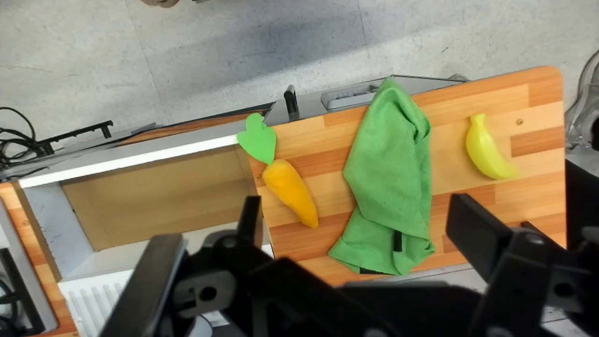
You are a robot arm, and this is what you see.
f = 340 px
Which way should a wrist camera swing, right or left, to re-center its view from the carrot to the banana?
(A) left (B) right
B
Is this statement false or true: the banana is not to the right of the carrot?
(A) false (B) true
A
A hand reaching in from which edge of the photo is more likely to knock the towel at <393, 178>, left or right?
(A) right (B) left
A
